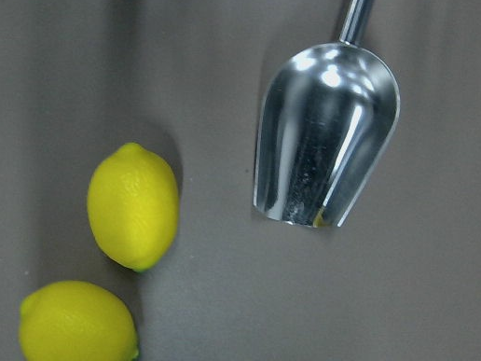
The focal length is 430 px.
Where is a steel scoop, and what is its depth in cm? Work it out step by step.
Pixel: (326, 147)
Opposite edges: (305, 50), (399, 101)
Size in pixels = sqrt((399 - 305)**2 + (101 - 50)**2) = 107 px
Actual size ~ 7.7 cm
Depth = focal length * actual size / size in pixels = 430 * 7.7 / 107 = 30.9 cm
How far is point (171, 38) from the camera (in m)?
0.341
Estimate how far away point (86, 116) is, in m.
0.343
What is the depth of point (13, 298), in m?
0.351
